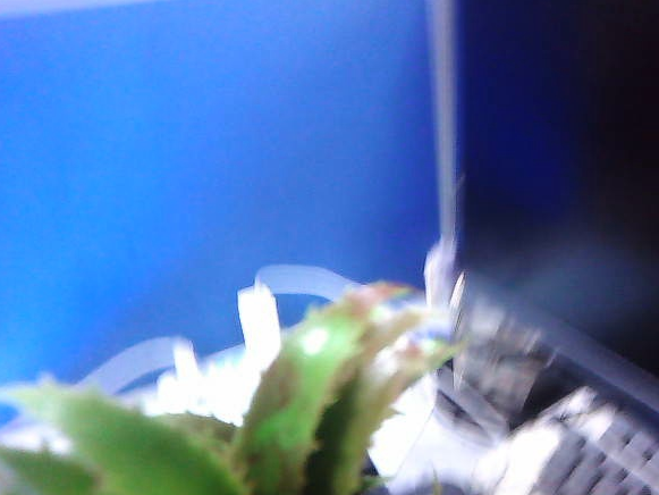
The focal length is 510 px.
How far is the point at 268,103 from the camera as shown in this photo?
1.802ft

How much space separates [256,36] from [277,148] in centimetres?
11.4

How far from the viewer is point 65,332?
541mm

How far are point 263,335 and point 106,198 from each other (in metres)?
0.22

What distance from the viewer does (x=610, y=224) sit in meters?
0.27

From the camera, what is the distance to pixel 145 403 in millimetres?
601

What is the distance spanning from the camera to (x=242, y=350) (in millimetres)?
620

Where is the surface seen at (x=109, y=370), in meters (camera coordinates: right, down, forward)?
(-0.243, 0.136, 0.578)

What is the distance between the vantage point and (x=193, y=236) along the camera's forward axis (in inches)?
22.21

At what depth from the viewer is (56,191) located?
49.1 cm

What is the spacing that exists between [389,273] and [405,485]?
30.5 centimetres

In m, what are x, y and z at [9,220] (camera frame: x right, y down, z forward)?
(-0.294, -0.024, 0.482)

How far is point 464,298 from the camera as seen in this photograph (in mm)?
473

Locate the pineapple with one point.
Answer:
(301,433)

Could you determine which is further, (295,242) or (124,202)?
(295,242)

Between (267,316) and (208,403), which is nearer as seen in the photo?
(208,403)

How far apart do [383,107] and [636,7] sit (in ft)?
1.30

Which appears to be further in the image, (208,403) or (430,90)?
(430,90)
